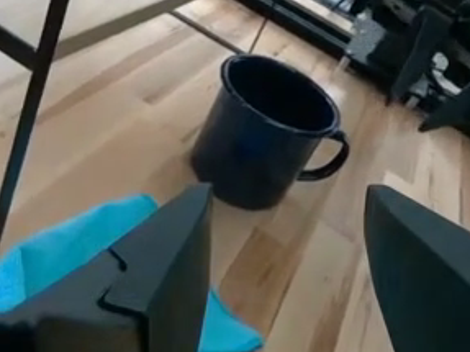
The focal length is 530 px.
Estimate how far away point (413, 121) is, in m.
0.702
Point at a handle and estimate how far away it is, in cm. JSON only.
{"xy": [334, 166], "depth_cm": 46.7}
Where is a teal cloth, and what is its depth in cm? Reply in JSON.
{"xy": [66, 246], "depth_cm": 31.0}
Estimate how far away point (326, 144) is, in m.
0.565
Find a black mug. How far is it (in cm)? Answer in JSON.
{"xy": [243, 123], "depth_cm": 38.8}
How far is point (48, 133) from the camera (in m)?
0.403
